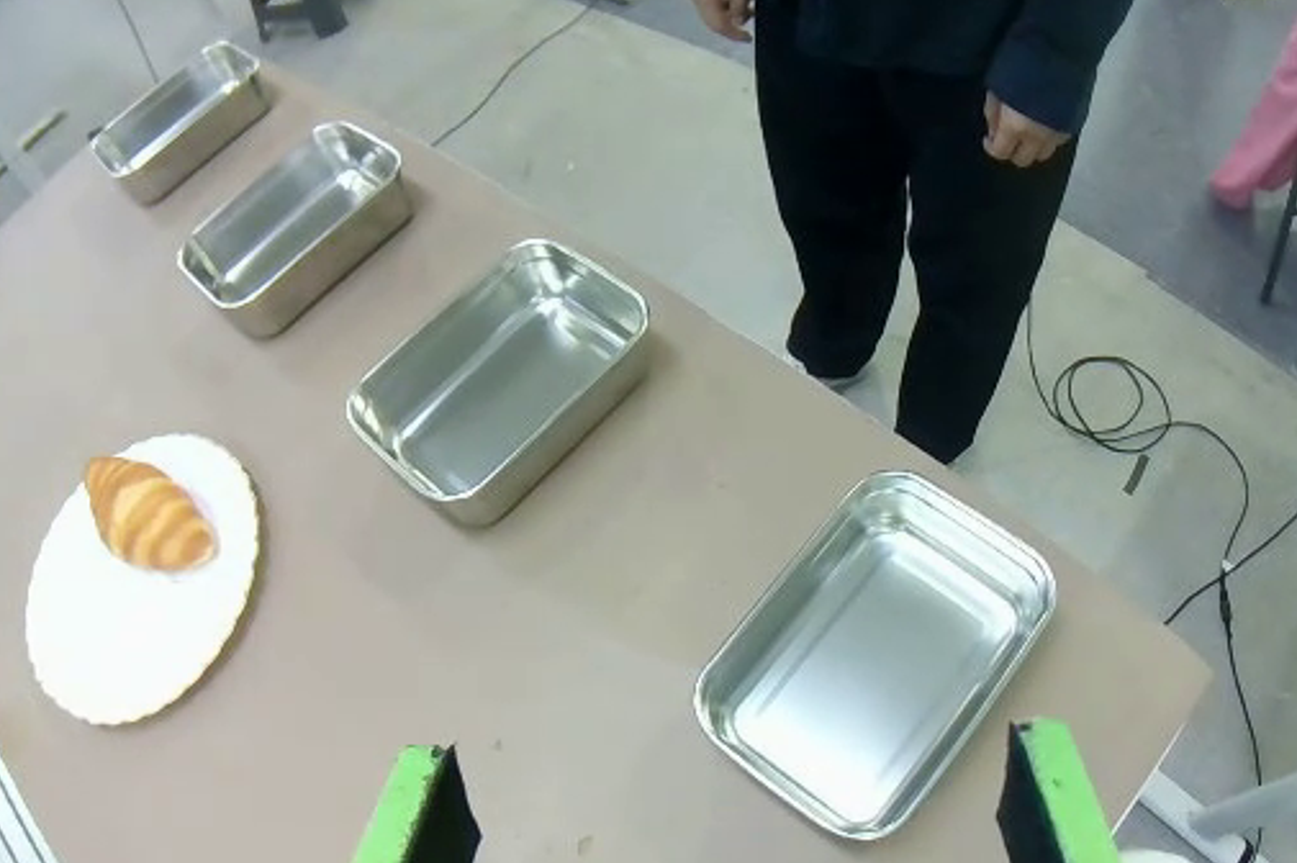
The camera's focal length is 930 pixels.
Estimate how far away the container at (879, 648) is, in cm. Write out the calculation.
Actual span ≈ 13.5 cm
Edge pixels: (781, 577), (977, 727)
Span in pixels = √((977 − 781)² + (727 − 577)²) = 247 px
Distance = focal length × actual span ÷ span in pixels = 930 × 13.5 ÷ 247 = 50.8 cm
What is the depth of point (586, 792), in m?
0.50
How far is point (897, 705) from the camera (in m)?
0.51
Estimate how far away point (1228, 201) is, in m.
1.72
